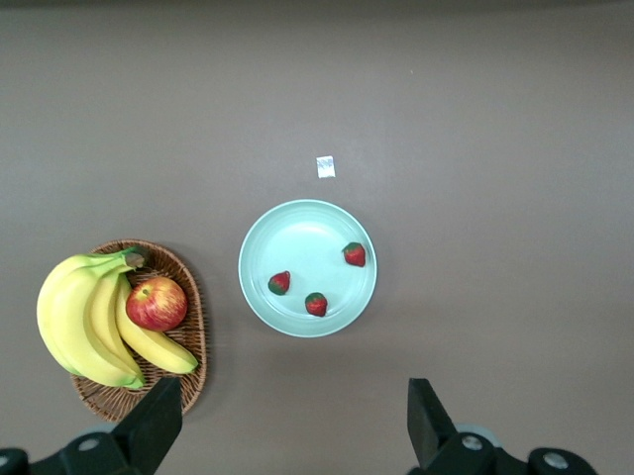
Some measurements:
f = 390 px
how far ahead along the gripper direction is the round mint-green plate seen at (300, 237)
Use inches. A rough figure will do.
16 in

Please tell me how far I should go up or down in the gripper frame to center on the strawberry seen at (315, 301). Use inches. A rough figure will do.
down: 2 in

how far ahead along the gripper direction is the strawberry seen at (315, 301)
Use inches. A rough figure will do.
15 in

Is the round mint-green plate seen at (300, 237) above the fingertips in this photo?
yes

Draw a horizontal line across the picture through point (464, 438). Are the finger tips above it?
yes

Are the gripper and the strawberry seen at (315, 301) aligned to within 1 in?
no

